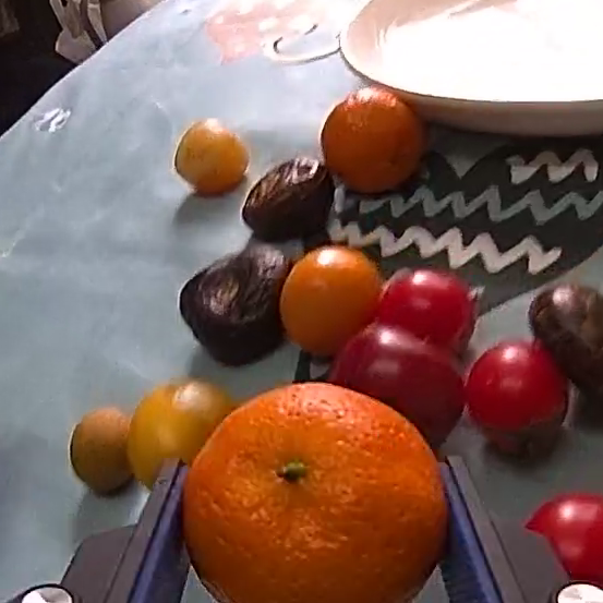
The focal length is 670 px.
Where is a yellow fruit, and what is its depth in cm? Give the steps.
Location: (178, 413)
Endpoints: (133, 472), (205, 383)
Apparent size = √((205 − 133)² + (472 − 383)²) = 114 px
Actual size ≈ 3.6 cm
Distance from the camera = focal length × actual size ÷ apparent size = 670 × 3.6 ÷ 114 = 21.2 cm
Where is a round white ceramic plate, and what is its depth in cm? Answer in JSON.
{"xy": [585, 29], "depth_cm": 34.4}
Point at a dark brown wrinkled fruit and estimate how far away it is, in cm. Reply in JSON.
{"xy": [232, 296], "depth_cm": 24.7}
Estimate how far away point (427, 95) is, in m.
0.275
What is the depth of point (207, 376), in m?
0.252
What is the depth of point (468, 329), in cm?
21.1
